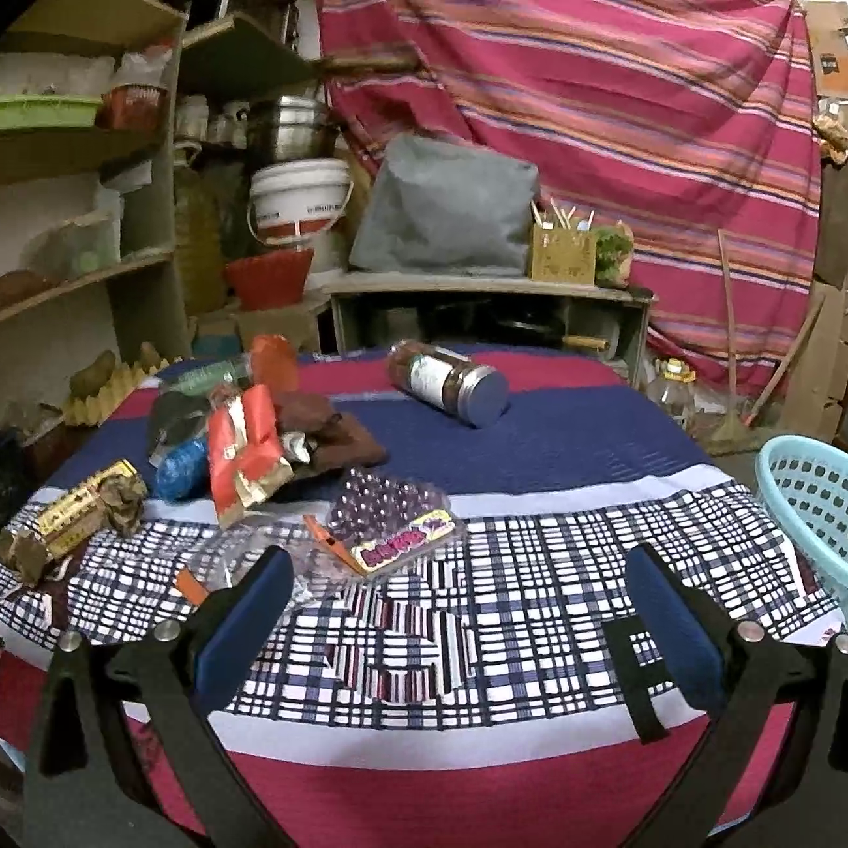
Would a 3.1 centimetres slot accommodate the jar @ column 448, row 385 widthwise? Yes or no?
No.
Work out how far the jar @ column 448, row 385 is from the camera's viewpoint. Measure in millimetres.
379 millimetres.
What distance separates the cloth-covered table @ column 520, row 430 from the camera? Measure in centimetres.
37.7 centimetres.
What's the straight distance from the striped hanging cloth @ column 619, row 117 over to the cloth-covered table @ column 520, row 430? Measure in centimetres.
119.5 centimetres.
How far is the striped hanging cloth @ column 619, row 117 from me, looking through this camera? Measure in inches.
35.5 inches.
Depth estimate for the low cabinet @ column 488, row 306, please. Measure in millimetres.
987 millimetres.
